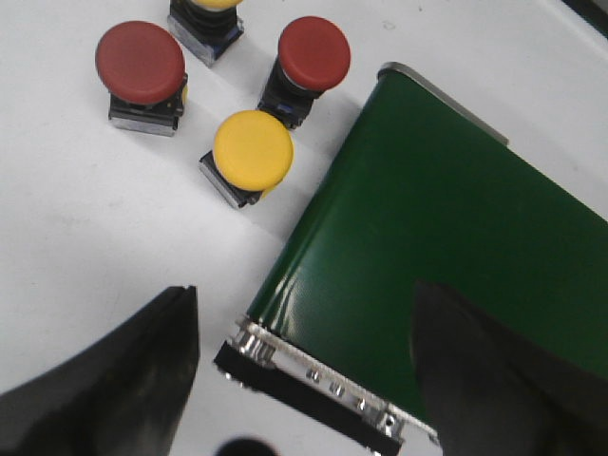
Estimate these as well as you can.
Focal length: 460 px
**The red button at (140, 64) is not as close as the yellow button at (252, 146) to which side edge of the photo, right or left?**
right

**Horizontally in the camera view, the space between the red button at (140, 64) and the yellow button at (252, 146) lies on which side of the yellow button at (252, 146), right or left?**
left

